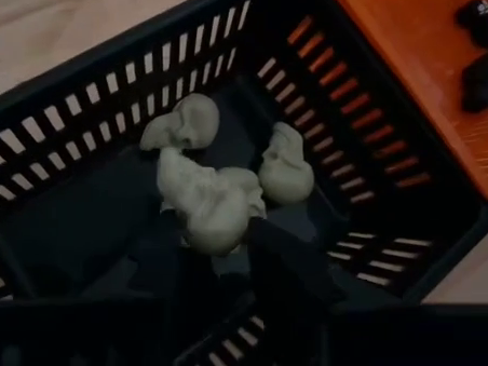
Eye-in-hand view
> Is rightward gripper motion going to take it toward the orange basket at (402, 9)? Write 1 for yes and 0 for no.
1
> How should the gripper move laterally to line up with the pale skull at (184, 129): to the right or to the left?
left
